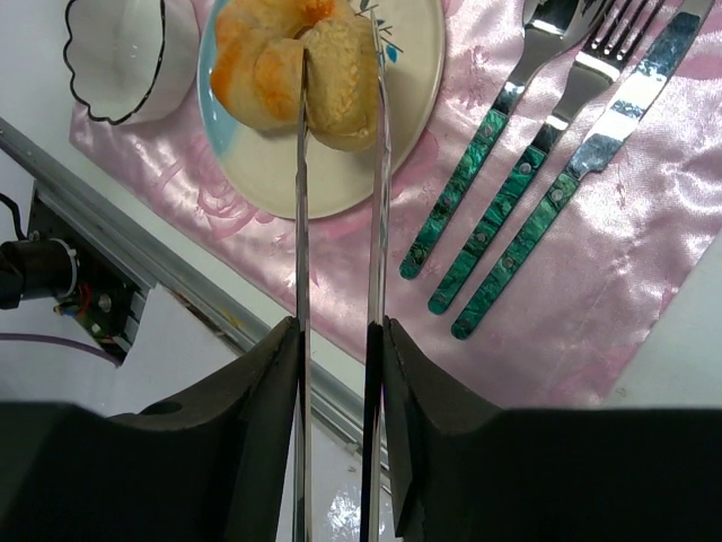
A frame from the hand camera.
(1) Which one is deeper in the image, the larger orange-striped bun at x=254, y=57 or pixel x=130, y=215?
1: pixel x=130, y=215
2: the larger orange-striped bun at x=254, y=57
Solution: 1
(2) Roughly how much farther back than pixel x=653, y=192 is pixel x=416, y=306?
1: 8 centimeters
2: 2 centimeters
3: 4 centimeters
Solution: 1
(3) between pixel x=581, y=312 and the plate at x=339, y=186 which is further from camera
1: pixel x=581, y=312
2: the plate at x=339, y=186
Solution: 2
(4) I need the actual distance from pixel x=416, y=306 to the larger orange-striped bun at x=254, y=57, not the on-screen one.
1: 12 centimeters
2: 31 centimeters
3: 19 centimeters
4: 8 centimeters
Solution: 3
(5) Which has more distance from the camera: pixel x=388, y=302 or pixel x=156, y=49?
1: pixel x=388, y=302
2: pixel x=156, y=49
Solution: 2
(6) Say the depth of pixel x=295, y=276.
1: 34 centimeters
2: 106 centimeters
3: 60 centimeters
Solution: 1
